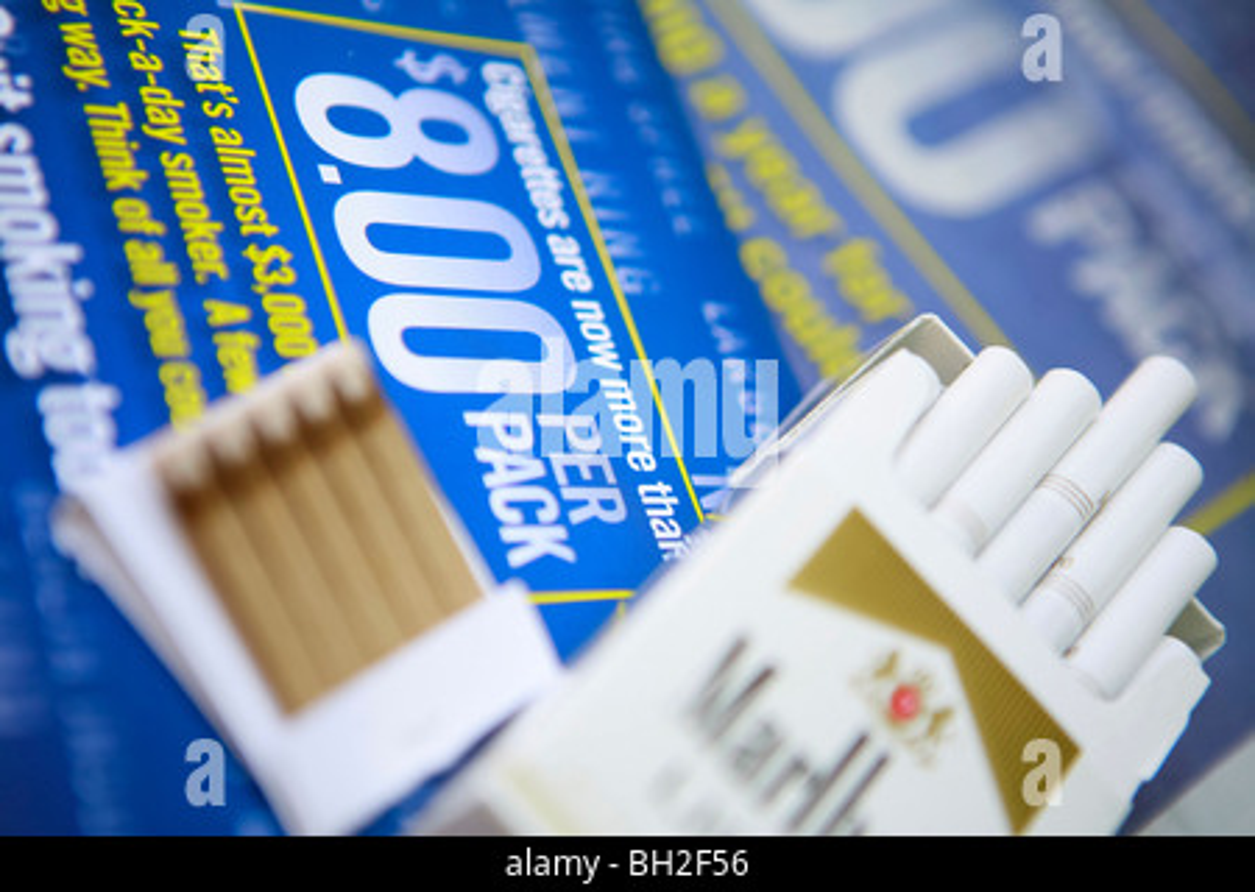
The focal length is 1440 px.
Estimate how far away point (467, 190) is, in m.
0.22
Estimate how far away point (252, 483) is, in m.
0.14
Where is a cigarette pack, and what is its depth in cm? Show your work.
Position in the image: (843, 670)
Endpoints: (425, 815), (1195, 603)
Apparent span = sqrt((1195 - 425)^2 + (815 - 603)^2) = 799 px
Actual span ≈ 8.6 cm
Depth = focal length * actual span / apparent span = 1440 * 8.6 / 799 = 15.5 cm
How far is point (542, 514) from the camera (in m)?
0.20
